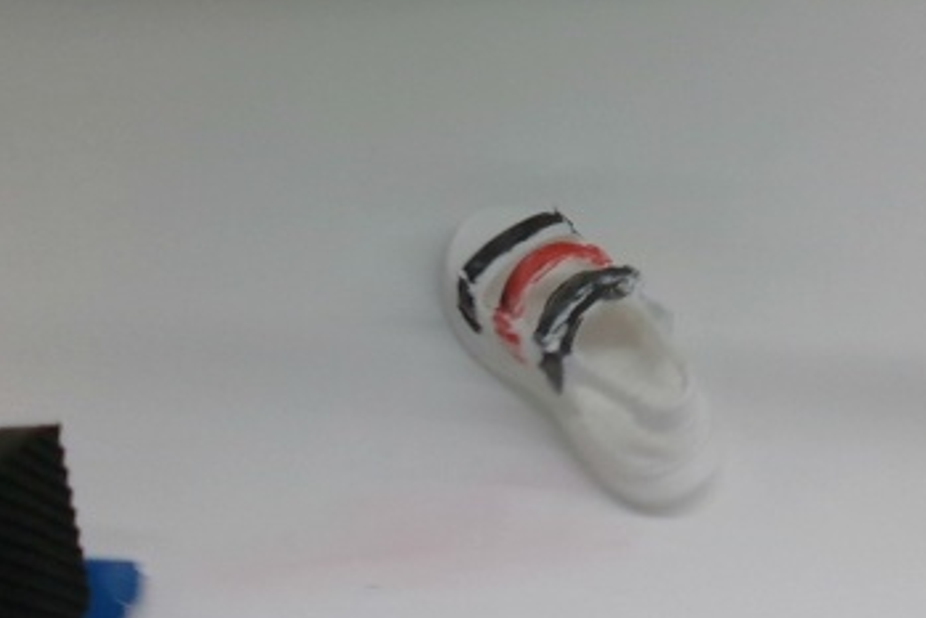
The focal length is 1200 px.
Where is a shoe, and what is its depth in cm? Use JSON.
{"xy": [555, 319], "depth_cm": 41.0}
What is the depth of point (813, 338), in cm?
44.4
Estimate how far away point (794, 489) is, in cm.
41.1
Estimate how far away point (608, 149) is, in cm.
49.3
